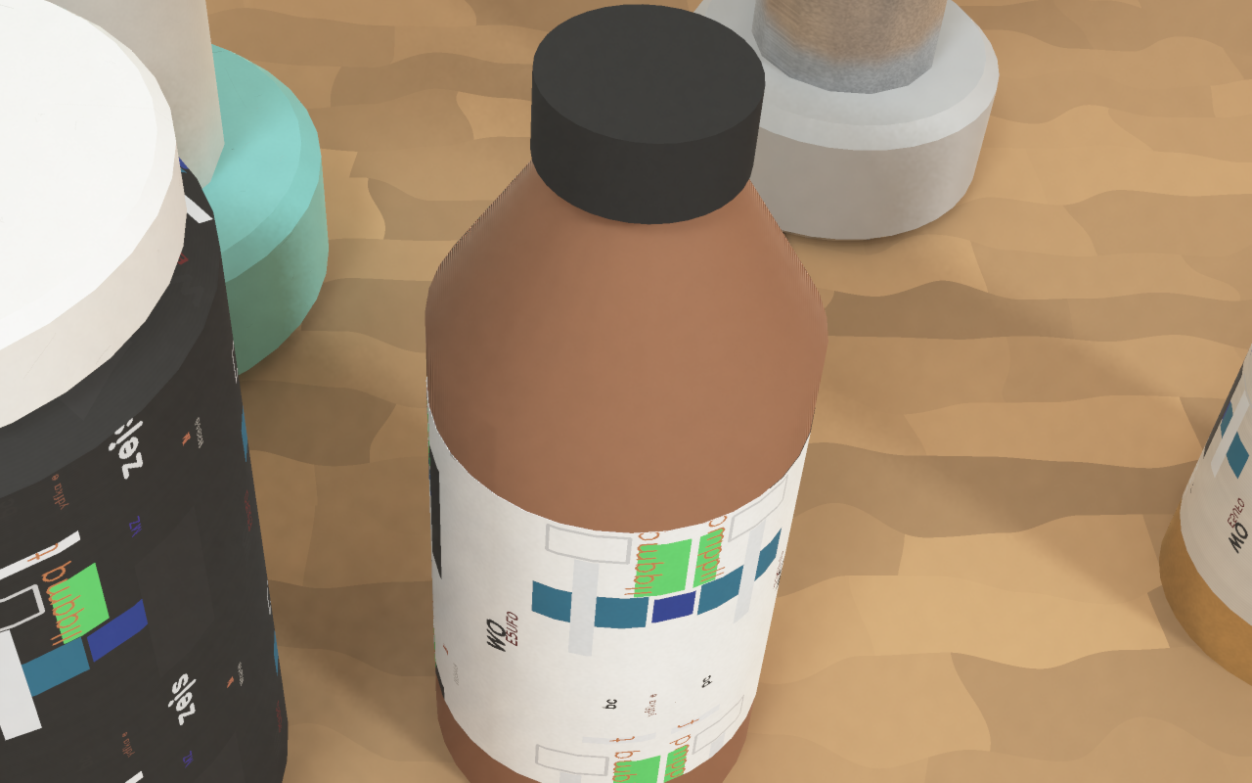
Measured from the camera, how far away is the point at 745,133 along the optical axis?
0.218 m

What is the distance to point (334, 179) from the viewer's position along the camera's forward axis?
0.423m

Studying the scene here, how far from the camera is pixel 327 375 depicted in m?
0.377

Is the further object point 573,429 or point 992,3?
point 992,3

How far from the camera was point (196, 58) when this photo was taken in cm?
34.5

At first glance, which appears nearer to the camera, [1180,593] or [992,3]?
[1180,593]

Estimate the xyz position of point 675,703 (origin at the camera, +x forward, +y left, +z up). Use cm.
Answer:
(27.7, -0.8, -5.0)

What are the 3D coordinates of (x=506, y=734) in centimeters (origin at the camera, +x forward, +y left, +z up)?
(28.8, 2.0, -5.7)

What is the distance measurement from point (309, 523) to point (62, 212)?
15.6 cm

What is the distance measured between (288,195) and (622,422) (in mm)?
159

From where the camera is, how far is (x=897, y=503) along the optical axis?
362 millimetres

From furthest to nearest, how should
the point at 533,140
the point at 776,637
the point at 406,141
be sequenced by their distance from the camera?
1. the point at 406,141
2. the point at 776,637
3. the point at 533,140

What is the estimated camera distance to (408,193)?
0.421m

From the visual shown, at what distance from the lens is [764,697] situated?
326 mm

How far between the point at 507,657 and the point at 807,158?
0.169 meters

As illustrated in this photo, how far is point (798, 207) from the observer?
16.05 inches

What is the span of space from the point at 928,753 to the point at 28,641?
17.2 cm

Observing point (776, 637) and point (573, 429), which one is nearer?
point (573, 429)

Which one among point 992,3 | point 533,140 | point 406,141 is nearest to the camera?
point 533,140

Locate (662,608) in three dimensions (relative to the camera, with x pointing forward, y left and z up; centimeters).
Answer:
(25.7, -0.5, -3.2)

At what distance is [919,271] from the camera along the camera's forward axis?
16.25 inches

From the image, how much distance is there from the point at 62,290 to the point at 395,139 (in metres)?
0.249

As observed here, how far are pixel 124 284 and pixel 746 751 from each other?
163 millimetres
